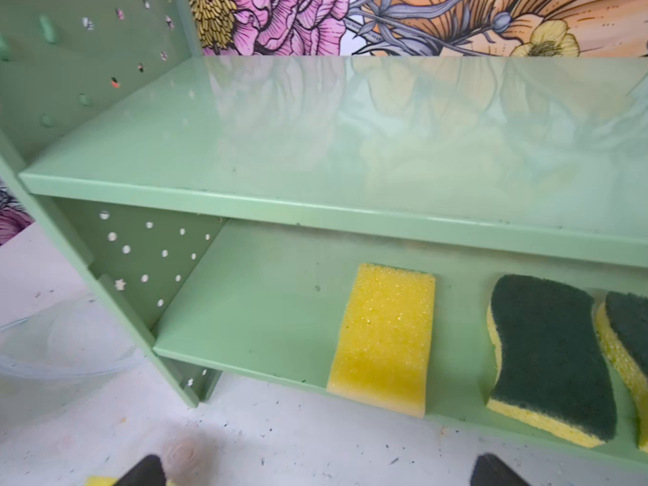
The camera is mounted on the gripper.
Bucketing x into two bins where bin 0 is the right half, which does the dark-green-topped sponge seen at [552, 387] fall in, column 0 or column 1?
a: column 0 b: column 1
a: column 0
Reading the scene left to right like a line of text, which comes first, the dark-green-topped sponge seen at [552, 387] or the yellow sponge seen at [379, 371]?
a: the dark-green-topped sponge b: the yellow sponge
b: the yellow sponge
